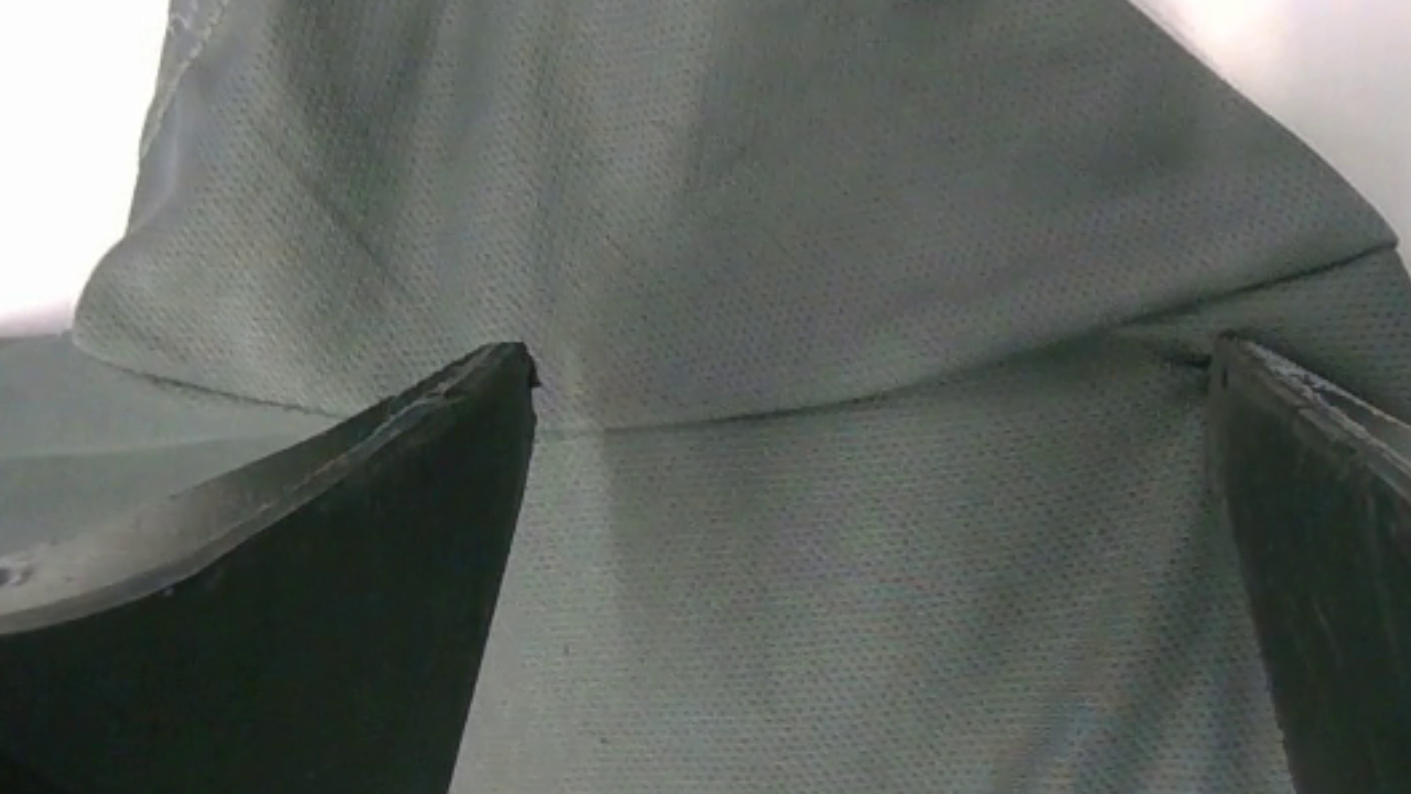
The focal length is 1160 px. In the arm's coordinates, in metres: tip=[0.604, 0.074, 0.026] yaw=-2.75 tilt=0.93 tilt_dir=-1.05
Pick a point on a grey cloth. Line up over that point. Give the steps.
Grey cloth: pixel (650, 89)
Where the gripper would land: (873, 364)
Error right in the picture ≈ -0.030 m
Error up in the picture ≈ 0.037 m
Picture right, in the arm's axes = (cos(yaw), sin(yaw)) = (cos(-2.75), sin(-2.75)) = (-0.924, -0.382)
Picture up, in the arm's axes = (-sin(yaw), cos(yaw)) = (0.382, -0.924)
Move = error right × picture right + error up × picture up = -0.030 × (-0.924, -0.382) + 0.037 × (0.382, -0.924) = (0.042, -0.023) m
Goal = tip + move = (0.604, 0.074) + (0.042, -0.023) = (0.646, 0.051) m
Distance to move = √(0.042² + (-0.023)²) = 0.048 m
Lined up before moving (within 0.02 m)? 0.048 ≥ 0.02, so no
